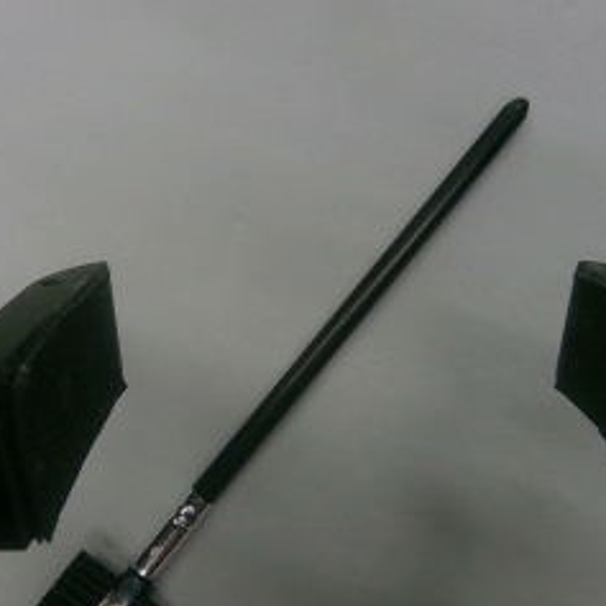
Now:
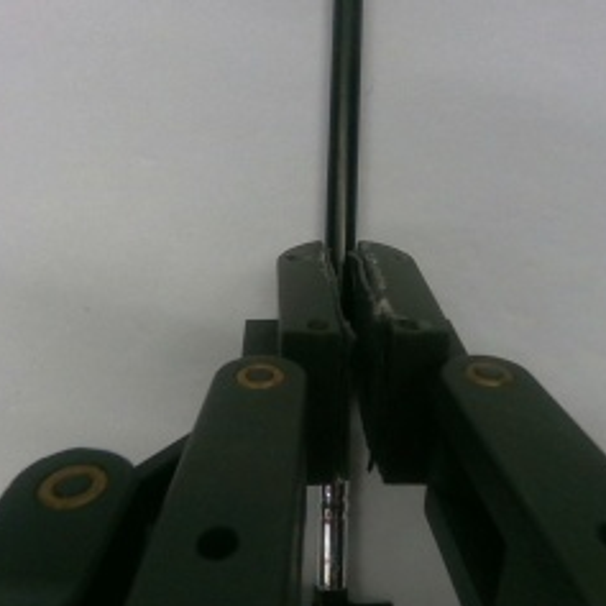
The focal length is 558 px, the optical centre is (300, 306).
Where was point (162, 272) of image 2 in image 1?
[241, 319]
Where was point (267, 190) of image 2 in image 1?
[338, 257]
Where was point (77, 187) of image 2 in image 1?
[176, 240]
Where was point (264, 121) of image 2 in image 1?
[341, 198]
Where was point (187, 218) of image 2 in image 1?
[267, 275]
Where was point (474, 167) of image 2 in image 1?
[520, 253]
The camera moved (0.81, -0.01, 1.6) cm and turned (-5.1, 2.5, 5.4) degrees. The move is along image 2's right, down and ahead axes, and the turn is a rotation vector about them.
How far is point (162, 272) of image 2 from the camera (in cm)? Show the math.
Match in image 1: (241, 319)
Lens distortion: small
Without the rotation = (241, 319) rotated by (5.1, -2.5, -5.4) degrees = (215, 276)
Disparity in x = 215 - 162 = 53 px
Pixels from centre = 215 - 300 = -85 px
Depth = (focal length * move right - pixels from centre * move ahead) / disparity = (558 * 0.81 - (-85) * 1.6) / 53 = (451.98 - (-136)) / 53 = 587.98 / 53 = 11.1 cm
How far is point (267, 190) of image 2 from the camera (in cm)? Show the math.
Match in image 1: (338, 257)
Lens distortion: small
Without the rotation = (338, 257) rotated by (5.1, -2.5, -5.4) degrees = (307, 204)
Disparity in x = 307 - 267 = 40 px
Pixels from centre = 307 - 300 = 7 px
Depth = (focal length * move right - pixels from centre * move ahead) / disparity = (558 * 0.81 - 7 * 1.6) / 40 = (451.98 - 11.2) / 40 = 440.78 / 40 = 11.0 cm
